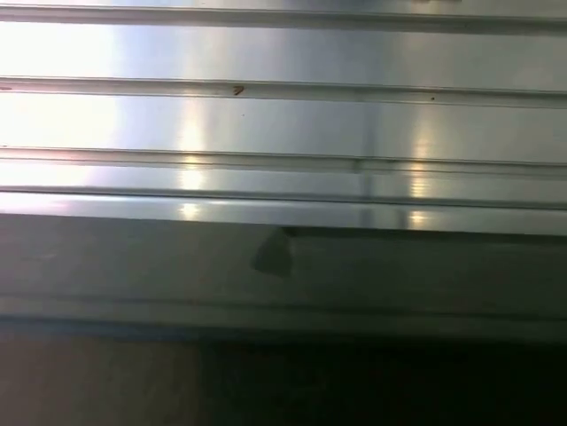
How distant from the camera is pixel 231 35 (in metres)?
0.21

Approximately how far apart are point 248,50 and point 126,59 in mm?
76

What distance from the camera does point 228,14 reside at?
20.4 cm

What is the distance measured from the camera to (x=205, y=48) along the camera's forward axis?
0.21 metres

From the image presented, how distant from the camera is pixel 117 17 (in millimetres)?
197

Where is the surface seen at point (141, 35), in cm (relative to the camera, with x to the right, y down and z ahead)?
(-8.5, -10.9, 20.9)

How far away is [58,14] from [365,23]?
0.577 ft

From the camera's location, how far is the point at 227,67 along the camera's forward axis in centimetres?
21.6

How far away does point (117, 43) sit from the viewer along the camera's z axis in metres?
0.21

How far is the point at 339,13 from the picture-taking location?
204mm

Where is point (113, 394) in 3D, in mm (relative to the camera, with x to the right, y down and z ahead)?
(-91, 96, 189)

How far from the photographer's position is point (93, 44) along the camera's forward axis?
0.21m

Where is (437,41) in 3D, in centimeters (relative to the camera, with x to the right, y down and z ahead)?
(9.4, -10.8, 21.1)

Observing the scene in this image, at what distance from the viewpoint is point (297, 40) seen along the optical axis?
0.693 ft

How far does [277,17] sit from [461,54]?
11.4cm

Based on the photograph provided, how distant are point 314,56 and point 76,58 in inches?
5.79
